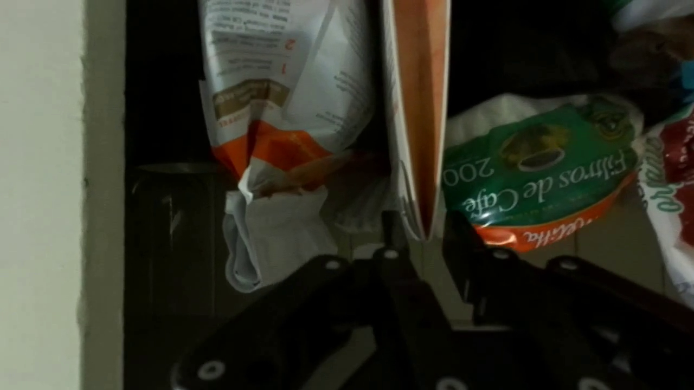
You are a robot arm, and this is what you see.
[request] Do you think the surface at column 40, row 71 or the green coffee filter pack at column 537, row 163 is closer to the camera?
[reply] surface at column 40, row 71
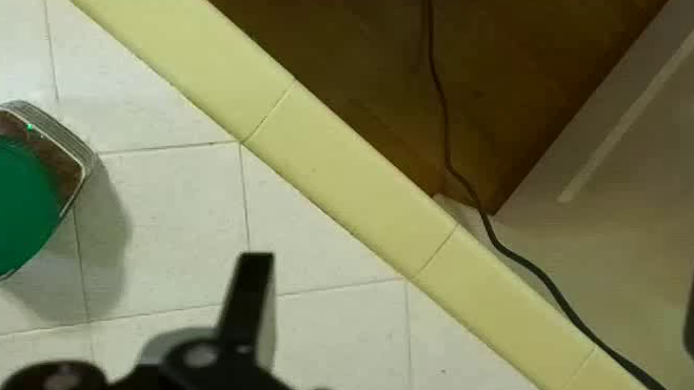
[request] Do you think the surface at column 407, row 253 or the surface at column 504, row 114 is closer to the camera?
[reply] surface at column 407, row 253
